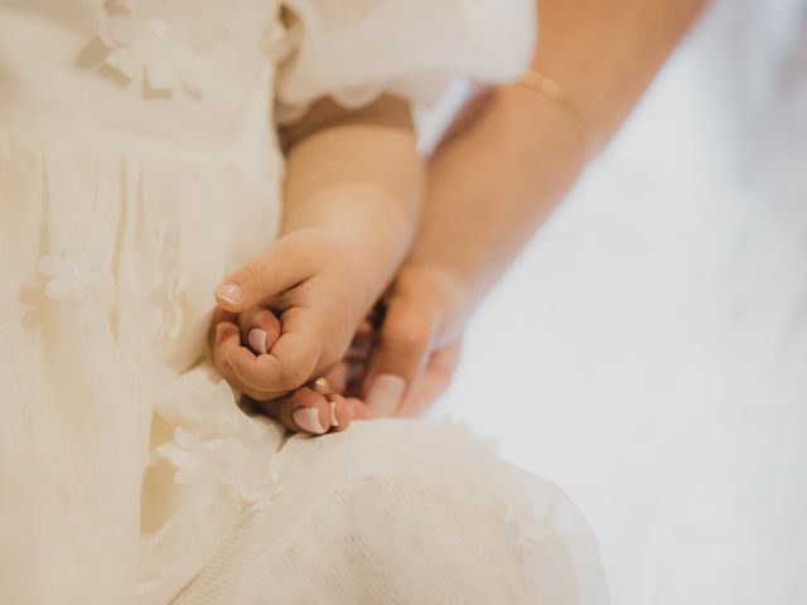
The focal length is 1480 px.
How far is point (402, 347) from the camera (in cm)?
68.1
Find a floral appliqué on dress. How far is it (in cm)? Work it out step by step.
Location: (221, 445)
Edge pixels: (163, 410), (278, 484)
Span in the image = sqrt((278 - 163)^2 + (484 - 410)^2) = 137 px
Actual span: about 5.1 cm
Depth = focal length * actual span / span in the image = 1480 * 5.1 / 137 = 55.1 cm
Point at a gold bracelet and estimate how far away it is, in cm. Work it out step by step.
Location: (566, 105)
Edge pixels: (528, 69), (602, 145)
Span in the image = sqrt((602 - 528)^2 + (145 - 69)^2) = 106 px
Actual span: about 5.7 cm
Depth = focal length * actual span / span in the image = 1480 * 5.7 / 106 = 79.6 cm
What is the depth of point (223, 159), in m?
0.639
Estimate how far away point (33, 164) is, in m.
0.564
